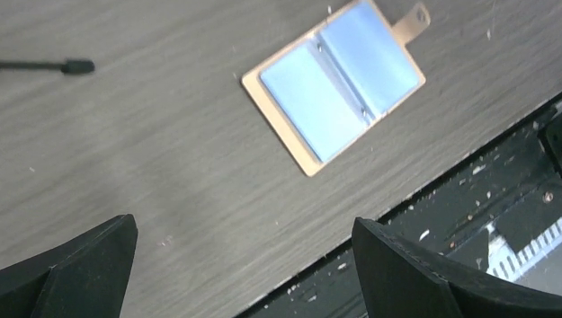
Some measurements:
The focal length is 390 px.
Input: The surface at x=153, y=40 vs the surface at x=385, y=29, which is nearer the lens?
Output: surface at x=153, y=40
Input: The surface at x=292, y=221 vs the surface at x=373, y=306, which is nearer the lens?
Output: surface at x=373, y=306
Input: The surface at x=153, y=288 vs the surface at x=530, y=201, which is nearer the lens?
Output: surface at x=153, y=288
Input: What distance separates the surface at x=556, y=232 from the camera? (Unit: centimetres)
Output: 43.5
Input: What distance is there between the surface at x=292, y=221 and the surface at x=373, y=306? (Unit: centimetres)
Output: 21.2
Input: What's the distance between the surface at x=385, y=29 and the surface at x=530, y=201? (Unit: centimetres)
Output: 23.8
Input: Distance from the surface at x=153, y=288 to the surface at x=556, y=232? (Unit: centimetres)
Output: 42.0
